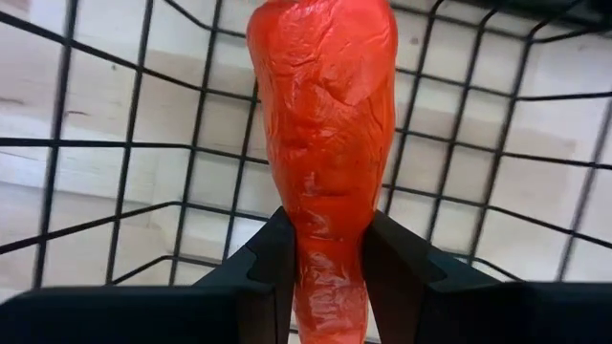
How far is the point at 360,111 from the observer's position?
0.262ft

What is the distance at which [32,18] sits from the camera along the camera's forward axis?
0.15 meters

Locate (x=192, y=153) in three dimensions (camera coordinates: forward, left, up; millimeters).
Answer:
(157, 56, 8)

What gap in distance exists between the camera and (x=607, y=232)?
16.9cm

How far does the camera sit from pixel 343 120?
80 millimetres

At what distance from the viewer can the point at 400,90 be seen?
159 mm

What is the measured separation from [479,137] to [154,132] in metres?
0.17

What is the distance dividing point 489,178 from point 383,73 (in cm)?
12.1

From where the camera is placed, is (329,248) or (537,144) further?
(537,144)

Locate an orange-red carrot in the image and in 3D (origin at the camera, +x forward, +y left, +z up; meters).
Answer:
(325, 143), at (0.081, -0.006, 0.007)

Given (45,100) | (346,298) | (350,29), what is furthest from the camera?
(45,100)

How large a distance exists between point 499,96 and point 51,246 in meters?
0.25

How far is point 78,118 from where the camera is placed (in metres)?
0.15

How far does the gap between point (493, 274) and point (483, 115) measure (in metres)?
0.09

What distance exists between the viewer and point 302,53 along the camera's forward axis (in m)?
0.08

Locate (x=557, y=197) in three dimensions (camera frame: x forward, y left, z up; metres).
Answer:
(0.167, -0.138, -0.015)

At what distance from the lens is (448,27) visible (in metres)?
0.16

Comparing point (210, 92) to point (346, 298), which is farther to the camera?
point (210, 92)
